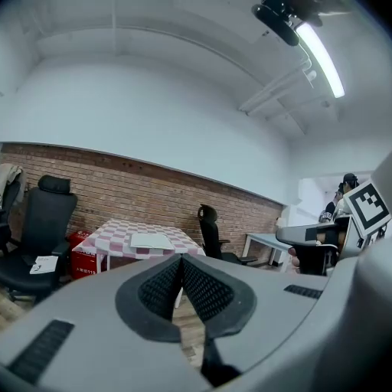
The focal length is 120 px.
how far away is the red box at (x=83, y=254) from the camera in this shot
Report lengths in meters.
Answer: 0.744 meters
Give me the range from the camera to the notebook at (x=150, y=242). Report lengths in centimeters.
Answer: 71.3 centimeters
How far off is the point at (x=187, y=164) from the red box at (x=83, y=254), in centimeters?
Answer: 146.6 centimeters
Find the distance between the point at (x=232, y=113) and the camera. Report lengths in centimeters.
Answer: 162.2 centimeters
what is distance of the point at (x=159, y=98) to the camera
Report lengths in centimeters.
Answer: 112.5 centimeters
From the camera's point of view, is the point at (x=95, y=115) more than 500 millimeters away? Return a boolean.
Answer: true
